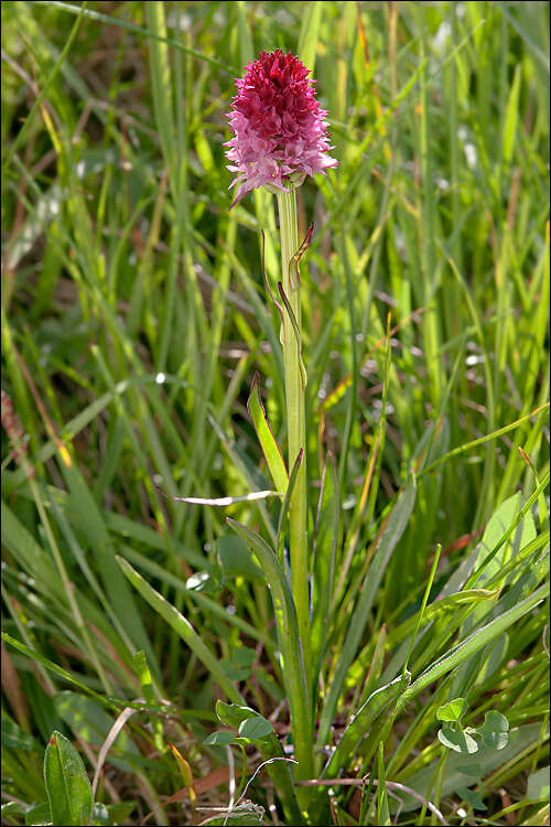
**Question:** How much farther into the scene does the broad green leaf at column 367, row 603 lie than the orchid plant at column 281, row 170? Answer in cm. No need to be exact. Number only.
**Answer:** 8

**Question:** Need depth of the upright stem at column 295, row 423 from the camera. Answer in cm. No need to be exact. Number only.
**Answer:** 28

**Question:** Say the depth of the surface at column 244, row 108. Answer in cm. No need to be exact. Number only.
**Answer:** 25

**Question:** From the camera, how far is the surface at column 465, row 490? Answer in cm. No need to be exact. Number only.
**Answer:** 40

**Question:** The upright stem at column 295, row 423 is how far from the broad green leaf at column 367, row 603? Answer in cm. No need to be exact. Number only.
**Answer:** 7

**Question:** What's the camera's distance to the surface at column 450, row 484? Answer in cm. No need to be exact. Number only.
**Answer:** 40

**Question:** how far away is the surface at column 422, row 518 from the camera in this shot
Answer in cm. No need to be exact. Number only.
**Answer:** 37

